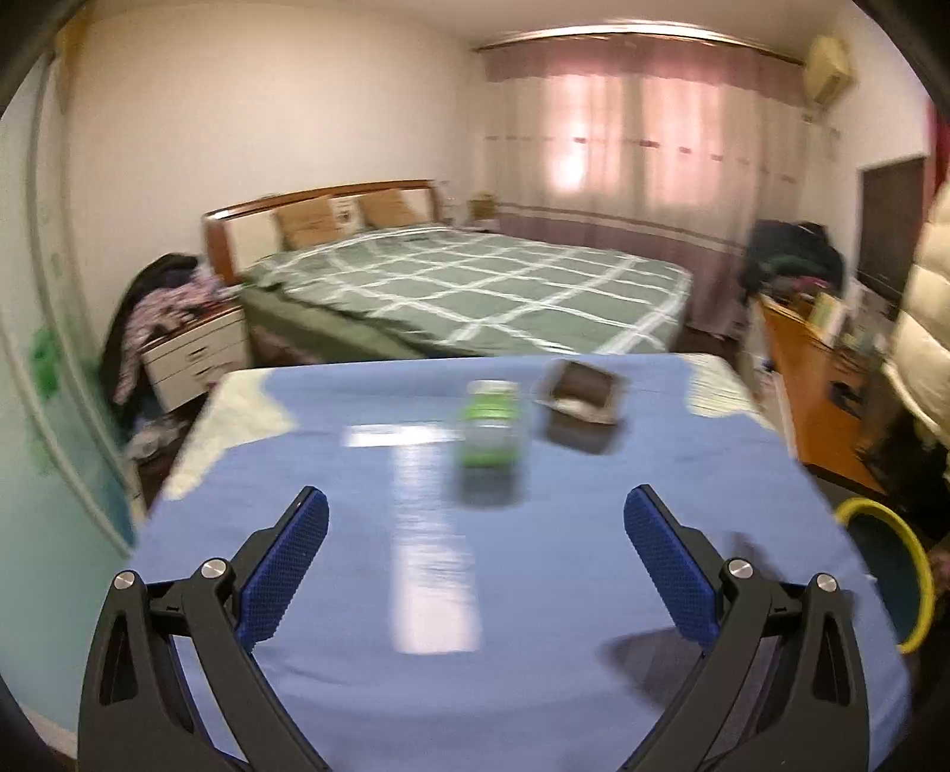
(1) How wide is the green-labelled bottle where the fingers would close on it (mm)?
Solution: 39 mm
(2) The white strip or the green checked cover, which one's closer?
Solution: The white strip
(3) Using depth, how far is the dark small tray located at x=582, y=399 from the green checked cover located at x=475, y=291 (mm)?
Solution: 1033 mm
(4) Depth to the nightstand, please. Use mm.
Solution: 1434 mm
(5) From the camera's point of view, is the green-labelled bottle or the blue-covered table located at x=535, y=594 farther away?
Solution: The green-labelled bottle
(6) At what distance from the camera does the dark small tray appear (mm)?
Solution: 338 mm
